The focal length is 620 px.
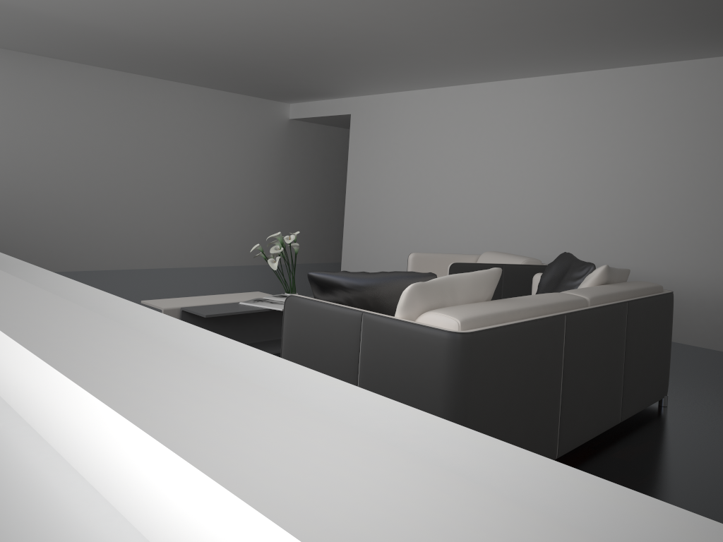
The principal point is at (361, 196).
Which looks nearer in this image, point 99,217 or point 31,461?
point 31,461

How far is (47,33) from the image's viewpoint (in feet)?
19.8

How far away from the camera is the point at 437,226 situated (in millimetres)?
7456

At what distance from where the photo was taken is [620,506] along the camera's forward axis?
449mm

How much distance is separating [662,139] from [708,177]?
523 mm

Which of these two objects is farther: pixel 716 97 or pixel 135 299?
pixel 135 299

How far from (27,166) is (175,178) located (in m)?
1.82

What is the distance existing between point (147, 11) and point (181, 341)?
15.7 ft

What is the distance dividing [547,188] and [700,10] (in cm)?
255

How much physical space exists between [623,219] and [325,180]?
17.6ft

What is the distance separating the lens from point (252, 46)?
237 inches

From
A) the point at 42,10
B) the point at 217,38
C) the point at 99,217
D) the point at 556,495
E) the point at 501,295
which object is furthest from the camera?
the point at 99,217

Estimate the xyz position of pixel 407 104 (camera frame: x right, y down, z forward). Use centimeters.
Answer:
(58, -117, 791)

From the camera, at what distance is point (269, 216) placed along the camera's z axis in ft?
31.1

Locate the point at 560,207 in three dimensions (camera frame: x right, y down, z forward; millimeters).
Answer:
(2029, 109, 6323)

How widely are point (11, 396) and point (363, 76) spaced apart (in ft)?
22.3

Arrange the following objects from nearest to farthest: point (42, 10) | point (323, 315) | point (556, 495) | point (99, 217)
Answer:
point (556, 495), point (323, 315), point (42, 10), point (99, 217)

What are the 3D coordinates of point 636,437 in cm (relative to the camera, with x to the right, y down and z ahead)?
(135, 118, 306)

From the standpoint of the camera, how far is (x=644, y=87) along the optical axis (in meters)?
5.78

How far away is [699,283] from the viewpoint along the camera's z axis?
537cm

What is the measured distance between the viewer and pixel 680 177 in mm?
5515

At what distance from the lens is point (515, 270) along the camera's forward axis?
4.78 m

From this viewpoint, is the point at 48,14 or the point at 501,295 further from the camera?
the point at 48,14
